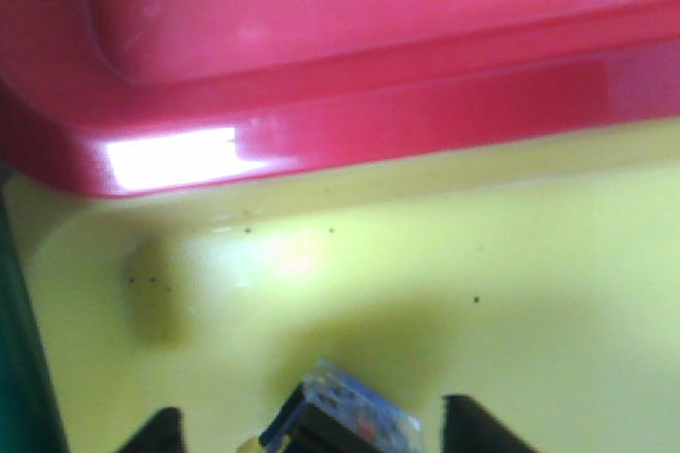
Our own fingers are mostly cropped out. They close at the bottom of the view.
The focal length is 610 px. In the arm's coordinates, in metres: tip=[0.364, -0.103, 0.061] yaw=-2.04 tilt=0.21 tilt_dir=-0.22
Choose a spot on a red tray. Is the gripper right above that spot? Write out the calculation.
Red tray: pixel (123, 98)
Where the gripper would land: (327, 415)
Gap right in the picture: about -0.045 m
Gap up in the picture: about 0.070 m
Picture right, in the arm's axes = (cos(yaw), sin(yaw)) = (cos(-2.04), sin(-2.04)) = (-0.452, -0.892)
Picture up, in the arm's axes = (-sin(yaw), cos(yaw)) = (0.892, -0.452)
Move = gap right * picture right + gap up * picture up = -0.045 * (-0.452, -0.892) + 0.070 * (0.892, -0.452) = (0.083, 0.009) m
Goal = tip + move = (0.364, -0.103) + (0.083, 0.009) = (0.447, -0.094) m
Distance to move = sqrt(0.083^2 + 0.009^2) = 0.083 m
Lined up (within 0.02 m)? 0.083 >= 0.02, so no
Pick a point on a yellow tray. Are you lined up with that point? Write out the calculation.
Yellow tray: pixel (529, 278)
Where the gripper would land: (327, 415)
Gap right in the picture: about 0.050 m
Gap up in the picture: about 0.025 m
Picture right, in the arm's axes = (cos(yaw), sin(yaw)) = (cos(-2.04), sin(-2.04)) = (-0.452, -0.892)
Picture up, in the arm's axes = (-sin(yaw), cos(yaw)) = (0.892, -0.452)
Move = gap right * picture right + gap up * picture up = 0.050 * (-0.452, -0.892) + 0.025 * (0.892, -0.452) = (0.000, -0.056) m
Goal = tip + move = (0.364, -0.103) + (0.000, -0.056) = (0.364, -0.159) m
Distance to move = sqrt(0.000^2 + (-0.056)^2) = 0.056 m
Lined up (within 0.02 m)? 0.056 >= 0.02, so no
